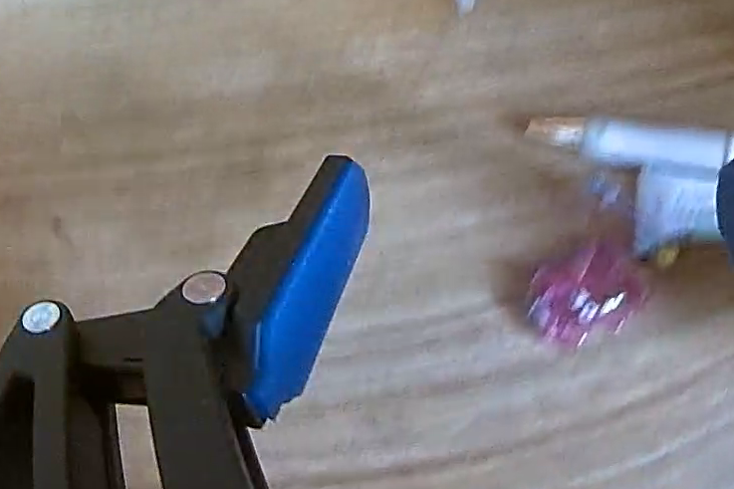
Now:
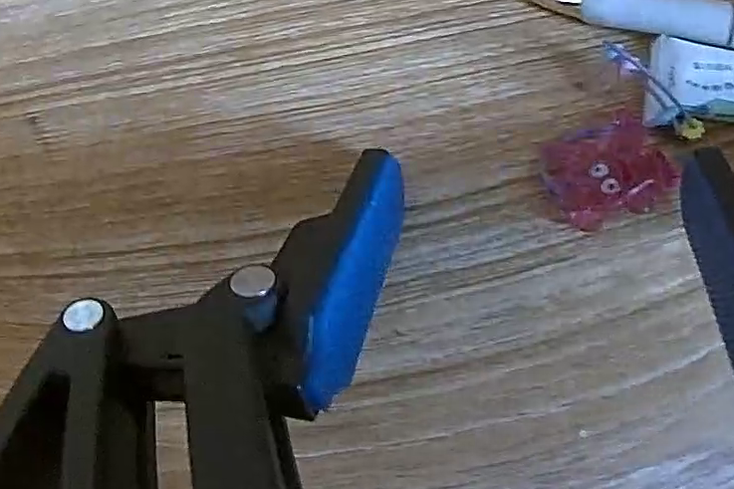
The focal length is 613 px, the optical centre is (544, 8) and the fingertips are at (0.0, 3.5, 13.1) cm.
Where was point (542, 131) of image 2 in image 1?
[528, 255]
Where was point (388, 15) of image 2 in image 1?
[385, 138]
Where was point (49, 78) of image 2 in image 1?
[66, 175]
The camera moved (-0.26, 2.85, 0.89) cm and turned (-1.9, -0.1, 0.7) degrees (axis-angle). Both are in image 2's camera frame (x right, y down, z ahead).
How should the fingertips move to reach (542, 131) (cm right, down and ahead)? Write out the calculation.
In image 1: (528, 255)
Lens distortion: too large to triangulate
Estimated depth ≈ 13.8 cm
Right of the camera = (x - centre x) · depth / focal length = (542 - 544) · 13.8 / 613 = 0.0 cm
Down from the camera = (y - centre y) · depth / focal length = (131 - 8) · 13.8 / 613 = 2.8 cm
Offset = (right, down, depth) - fingertips = (0.0, 2.8, 13.8) - (0.0, 3.5, 13.1) = (0.0, -0.7, 0.7) cm
If I closed now, would that point be between the fingertips? maybe
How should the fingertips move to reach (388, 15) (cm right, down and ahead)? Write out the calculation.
In image 1: (385, 138)
Lens distortion: small
With the camera's turn undone = (385, 138) rotated by (1.9, 0.1, -0.7) degrees = (389, 119)
Disparity in y = 119 - 15 = 104 px
Pixels from centre = 119 - 8 = 111 px
Depth = (focal length · move down - pixels from centre · move ahead) / disparity = (613 · 2.85 - 111 · 0.89) / 104 = (1747.05 - 98.79) / 104 = 1648.26 / 104 = 15.8 cm
Right of the camera = (x - centre x) · depth / focal length = (388 - 544) · 15.8 / 613 = -4.0 cm
Down from the camera = (y - centre y) · depth / focal length = (15 - 8) · 15.8 / 613 = 0.2 cm
Offset = (right, down, depth) - fingertips = (-4.0, 0.2, 15.8) - (0.0, 3.5, 13.1) = (-4.0, -3.3, 2.7) cm
If I closed now, would that point be between the fingertips? no
